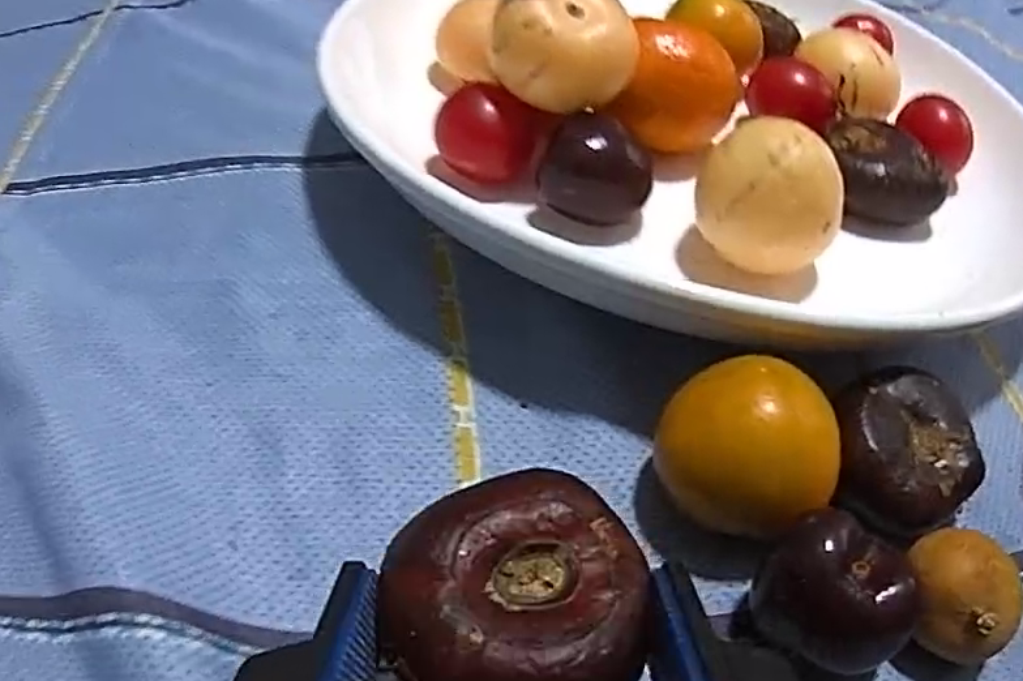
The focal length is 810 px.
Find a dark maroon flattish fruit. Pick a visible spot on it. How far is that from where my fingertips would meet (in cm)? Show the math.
Where the fingertips would meet: pixel (508, 597), depth ≈ 13.1 cm
Dark maroon flattish fruit: pixel (517, 599), depth ≈ 11.0 cm
Ahead = object depth - fingertip depth = 11.0 - 13.1 = -2.1 cm
Right of the fingertips ≈ 0.1 cm
Down from the fingertips ≈ -0.5 cm
Total distance = √(ahead² + right² + down²) = √((-2.1)² + 0.1² + (-0.5)²) = 2.2 cm
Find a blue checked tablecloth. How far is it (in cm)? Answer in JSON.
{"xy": [106, 364], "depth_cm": 18.4}
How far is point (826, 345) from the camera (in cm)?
16.8
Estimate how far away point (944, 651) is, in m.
0.14
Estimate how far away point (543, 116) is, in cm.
21.2
